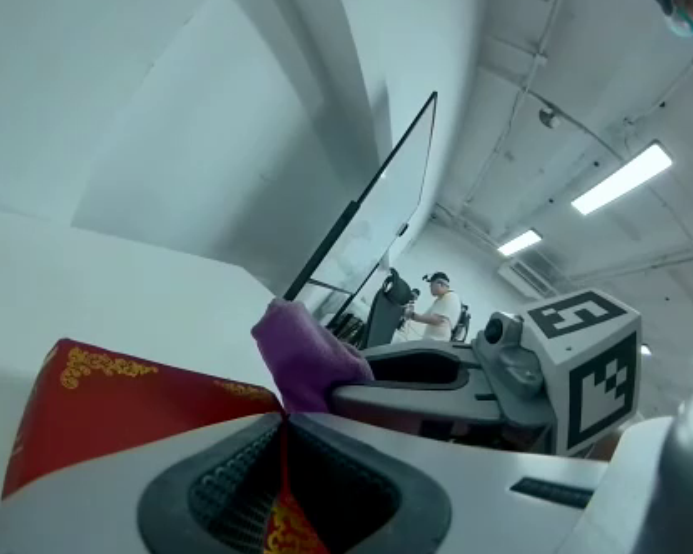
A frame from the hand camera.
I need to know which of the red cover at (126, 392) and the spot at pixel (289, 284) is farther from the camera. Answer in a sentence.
The spot at pixel (289, 284) is deeper.

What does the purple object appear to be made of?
Soft fabric, apparently

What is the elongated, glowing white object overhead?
It is a ceiling light fixture.

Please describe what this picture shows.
A gripper's dark jaws close on a red item with gold decoration while another gripper bearing black-and-white markers holds a purple object, in a white room with a screen and a person wearing a cap in the background.

